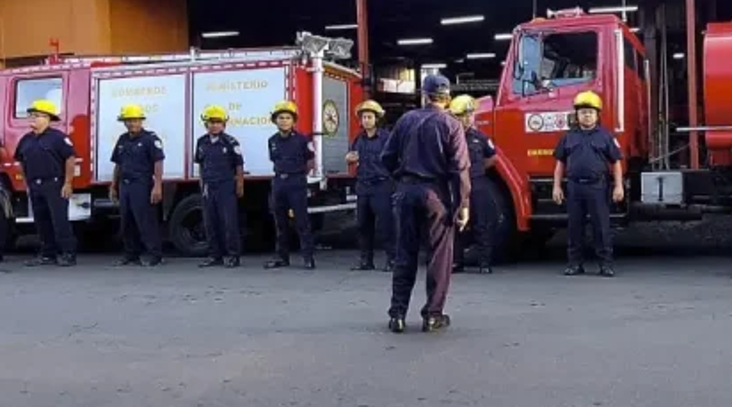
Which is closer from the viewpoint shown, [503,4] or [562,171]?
[562,171]

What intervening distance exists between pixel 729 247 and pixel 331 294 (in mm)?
4892

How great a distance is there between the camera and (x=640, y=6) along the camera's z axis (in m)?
15.7

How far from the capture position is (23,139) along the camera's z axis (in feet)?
34.3

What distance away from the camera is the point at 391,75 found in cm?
2349

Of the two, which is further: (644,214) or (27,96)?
(27,96)

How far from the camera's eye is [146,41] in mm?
15802

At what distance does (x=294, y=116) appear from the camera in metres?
9.58

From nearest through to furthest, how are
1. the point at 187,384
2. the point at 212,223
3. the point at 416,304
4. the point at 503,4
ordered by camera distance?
the point at 187,384, the point at 416,304, the point at 212,223, the point at 503,4

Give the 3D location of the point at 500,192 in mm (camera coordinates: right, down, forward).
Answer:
(1327, -105, 8841)

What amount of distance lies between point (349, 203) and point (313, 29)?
37.4 ft

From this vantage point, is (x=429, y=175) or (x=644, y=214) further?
(x=644, y=214)

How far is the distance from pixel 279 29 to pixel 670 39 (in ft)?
30.5

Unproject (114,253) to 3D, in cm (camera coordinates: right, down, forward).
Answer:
(-307, 60, 1162)

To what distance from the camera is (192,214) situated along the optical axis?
10.7m

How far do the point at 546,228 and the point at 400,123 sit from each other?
4017 millimetres

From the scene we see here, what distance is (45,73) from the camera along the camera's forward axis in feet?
37.0

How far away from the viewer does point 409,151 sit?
231 inches

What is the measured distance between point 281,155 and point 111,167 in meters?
2.56

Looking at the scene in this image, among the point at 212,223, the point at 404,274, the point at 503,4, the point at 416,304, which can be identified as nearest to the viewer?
the point at 404,274

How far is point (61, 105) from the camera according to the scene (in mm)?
11182

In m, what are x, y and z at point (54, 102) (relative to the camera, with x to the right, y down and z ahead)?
(-3.69, -1.22, 11.22)

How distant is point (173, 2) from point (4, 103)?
559 cm
